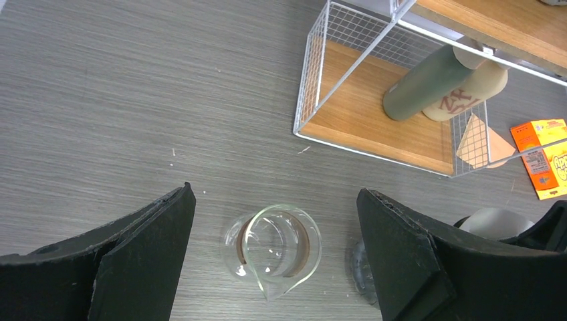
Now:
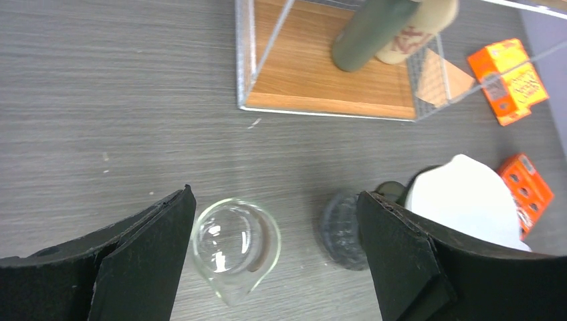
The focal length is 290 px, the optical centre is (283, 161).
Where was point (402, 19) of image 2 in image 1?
[454, 81]
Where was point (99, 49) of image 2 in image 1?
[188, 64]
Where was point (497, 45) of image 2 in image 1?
[542, 122]
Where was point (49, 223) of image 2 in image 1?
[116, 199]
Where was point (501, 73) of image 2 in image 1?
[542, 146]
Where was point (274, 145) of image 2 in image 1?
[318, 172]
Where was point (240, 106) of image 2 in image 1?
[295, 132]
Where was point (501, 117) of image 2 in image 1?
[539, 190]
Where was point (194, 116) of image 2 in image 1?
[254, 133]
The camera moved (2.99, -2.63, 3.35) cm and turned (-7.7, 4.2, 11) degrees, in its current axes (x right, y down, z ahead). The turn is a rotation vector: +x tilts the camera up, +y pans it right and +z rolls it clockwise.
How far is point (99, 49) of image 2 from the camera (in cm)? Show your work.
In image 1: (188, 64)
Lens distortion: small
With the camera's turn undone = (188, 64) rotated by (7.7, -4.2, -11) degrees = (136, 39)
Disparity in x = 136 - 99 = 37 px
Pixels from centre = 136 - 283 = -147 px
Depth = (focal length · move right - pixels from centre · move ahead) / disparity = (290 · 2.99 - (-147) · 3.35) / 37 = (867.1 - (-492.45)) / 37 = 1359.55 / 37 = 36.7 cm
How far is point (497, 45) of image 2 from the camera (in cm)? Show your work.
In image 1: (542, 122)
Lens distortion: small
With the camera's turn undone = (542, 122) rotated by (7.7, -4.2, -11) degrees = (500, 39)
Disparity in y = 39 - 45 = -6 px, too small to triangulate
Estimated depth ≈ 55.0 cm
